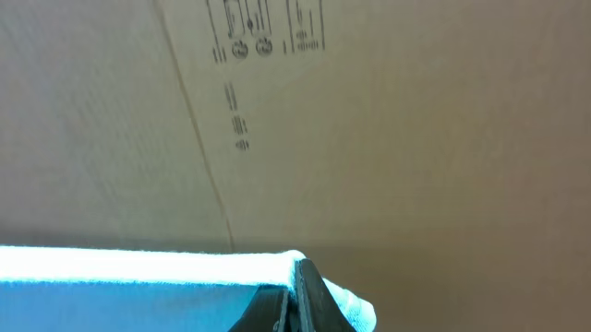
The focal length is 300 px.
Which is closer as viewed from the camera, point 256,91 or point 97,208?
point 256,91

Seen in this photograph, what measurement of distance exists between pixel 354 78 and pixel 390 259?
25.3 cm

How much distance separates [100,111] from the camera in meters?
0.34

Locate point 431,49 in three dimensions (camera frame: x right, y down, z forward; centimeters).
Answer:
(13.4, -11.2, 28.8)

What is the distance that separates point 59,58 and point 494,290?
2.028ft

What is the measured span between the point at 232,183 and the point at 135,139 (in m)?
0.12

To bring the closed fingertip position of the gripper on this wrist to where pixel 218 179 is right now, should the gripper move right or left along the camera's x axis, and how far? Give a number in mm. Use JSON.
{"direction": "left", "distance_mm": 91}

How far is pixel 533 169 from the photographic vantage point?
335mm

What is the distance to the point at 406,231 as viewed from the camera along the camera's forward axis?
38.7 centimetres

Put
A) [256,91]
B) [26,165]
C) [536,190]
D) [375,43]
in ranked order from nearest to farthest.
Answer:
[375,43] < [256,91] < [536,190] < [26,165]

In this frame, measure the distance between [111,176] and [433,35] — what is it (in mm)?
403

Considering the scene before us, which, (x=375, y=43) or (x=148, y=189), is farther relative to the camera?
(x=148, y=189)

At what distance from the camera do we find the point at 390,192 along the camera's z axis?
361 millimetres

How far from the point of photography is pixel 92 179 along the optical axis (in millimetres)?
384

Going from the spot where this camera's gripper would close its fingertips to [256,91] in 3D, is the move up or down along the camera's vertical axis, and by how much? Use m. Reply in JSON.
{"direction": "up", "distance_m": 0.112}

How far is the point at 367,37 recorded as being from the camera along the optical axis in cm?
28.7

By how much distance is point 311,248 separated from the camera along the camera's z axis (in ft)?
1.35

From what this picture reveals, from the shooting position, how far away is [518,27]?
275 mm

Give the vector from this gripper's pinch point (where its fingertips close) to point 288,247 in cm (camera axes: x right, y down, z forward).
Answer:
(-0.6, 8.0, 31.8)

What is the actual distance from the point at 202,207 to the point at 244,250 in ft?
0.29

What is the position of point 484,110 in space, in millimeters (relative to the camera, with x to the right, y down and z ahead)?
(200, -57, 311)

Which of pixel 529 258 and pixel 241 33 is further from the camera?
pixel 529 258

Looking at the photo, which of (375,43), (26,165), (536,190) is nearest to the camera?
(375,43)

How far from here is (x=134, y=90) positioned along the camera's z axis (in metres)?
0.33

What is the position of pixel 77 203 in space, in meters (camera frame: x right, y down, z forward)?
(-0.293, 0.053, 0.403)

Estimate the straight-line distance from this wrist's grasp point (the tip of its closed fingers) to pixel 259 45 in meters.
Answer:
0.26

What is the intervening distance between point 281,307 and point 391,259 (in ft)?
1.27
